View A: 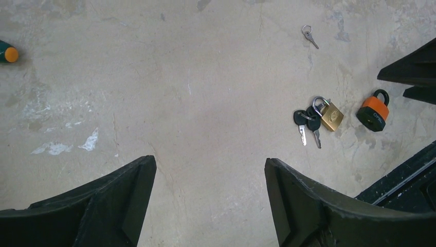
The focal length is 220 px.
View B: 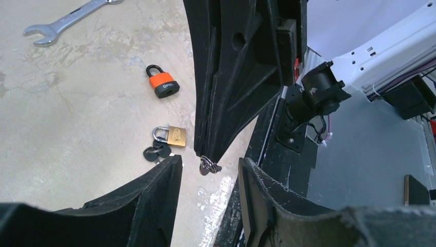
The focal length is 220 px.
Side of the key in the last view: left.
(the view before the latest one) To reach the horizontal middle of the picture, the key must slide left.
